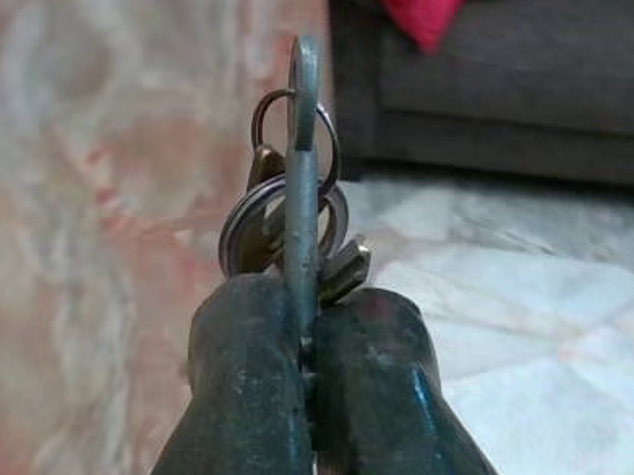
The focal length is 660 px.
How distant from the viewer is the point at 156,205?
1.442 feet

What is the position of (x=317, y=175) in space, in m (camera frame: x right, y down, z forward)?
(0.000, -0.010, 0.105)

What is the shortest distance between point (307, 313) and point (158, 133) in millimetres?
369

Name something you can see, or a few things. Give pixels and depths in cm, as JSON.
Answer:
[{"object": "keys", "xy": [291, 187], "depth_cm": 10.3}]

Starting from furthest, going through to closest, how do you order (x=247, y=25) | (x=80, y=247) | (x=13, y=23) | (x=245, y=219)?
(x=247, y=25), (x=80, y=247), (x=13, y=23), (x=245, y=219)

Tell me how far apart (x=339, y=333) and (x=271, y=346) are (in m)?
0.011

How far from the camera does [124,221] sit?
15.74 inches

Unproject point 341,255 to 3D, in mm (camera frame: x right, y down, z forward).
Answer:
(3, 3, 99)

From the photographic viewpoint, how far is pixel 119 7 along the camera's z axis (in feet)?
1.265

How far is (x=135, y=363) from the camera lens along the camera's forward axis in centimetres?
42.0

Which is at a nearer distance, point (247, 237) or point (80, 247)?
point (247, 237)

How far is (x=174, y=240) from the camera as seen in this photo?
0.469m

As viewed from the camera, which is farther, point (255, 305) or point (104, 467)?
point (104, 467)

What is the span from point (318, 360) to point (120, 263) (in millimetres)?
335

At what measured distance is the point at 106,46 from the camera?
1.225 feet

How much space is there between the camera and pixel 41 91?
31.7cm

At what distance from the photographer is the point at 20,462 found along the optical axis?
0.309 m

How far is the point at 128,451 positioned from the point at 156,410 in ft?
0.132
